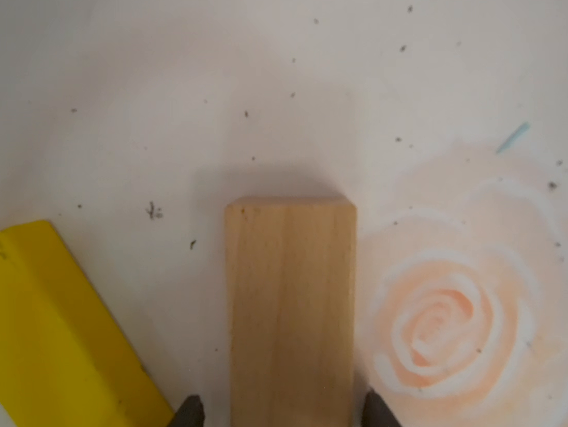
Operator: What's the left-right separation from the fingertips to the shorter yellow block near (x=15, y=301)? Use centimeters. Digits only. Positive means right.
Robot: -6.8
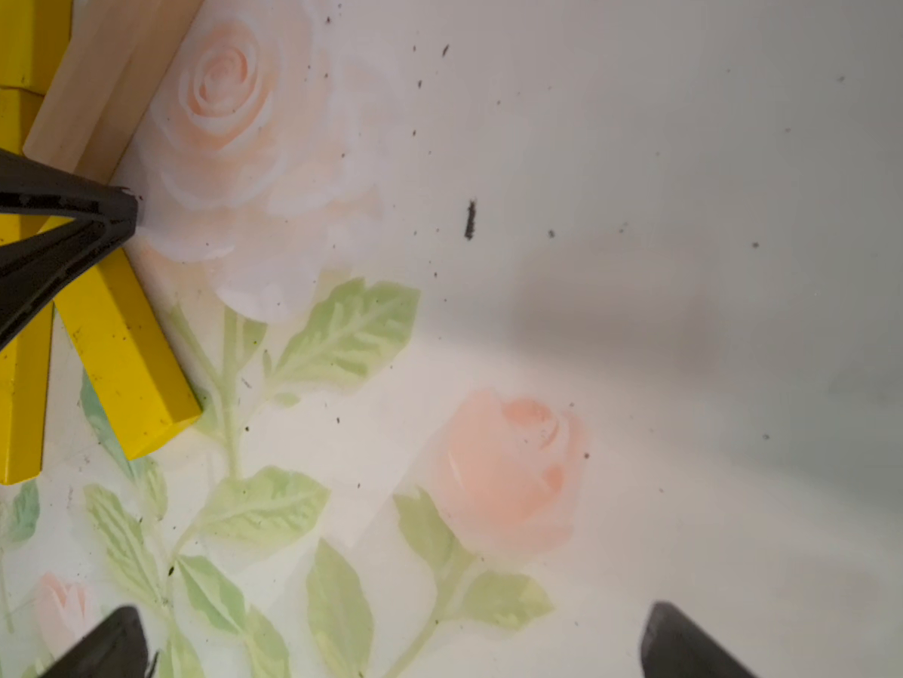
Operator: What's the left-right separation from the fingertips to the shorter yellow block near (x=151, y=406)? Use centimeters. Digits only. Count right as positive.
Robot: -8.9
